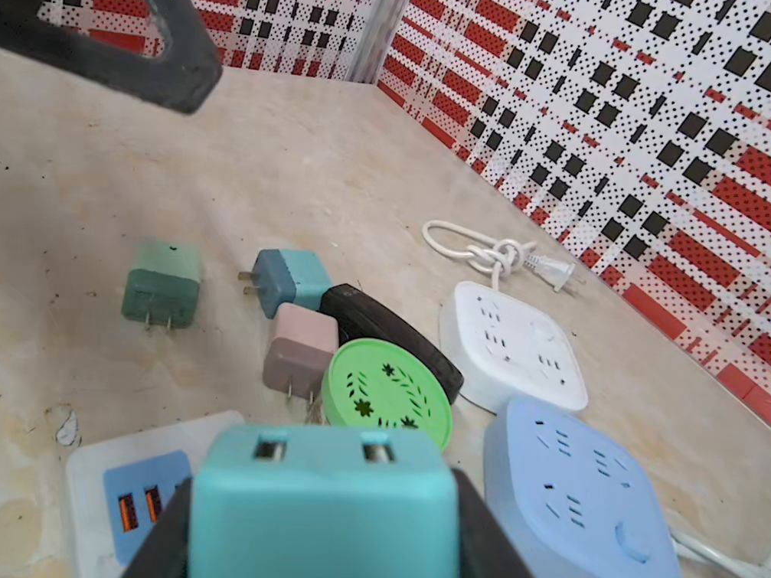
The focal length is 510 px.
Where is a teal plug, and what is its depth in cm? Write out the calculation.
Position in the image: (321, 540)
Edge pixels: (188, 556), (459, 556)
Size in the image = 459 - 188 = 271 px
True size ~ 3.9 cm
Depth = focal length * true size / size in the image = 510 * 3.9 / 271 = 7.3 cm
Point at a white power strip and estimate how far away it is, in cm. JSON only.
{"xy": [511, 351], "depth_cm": 36.1}
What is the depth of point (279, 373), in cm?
29.3
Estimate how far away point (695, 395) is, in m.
0.461
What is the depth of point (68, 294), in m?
0.301
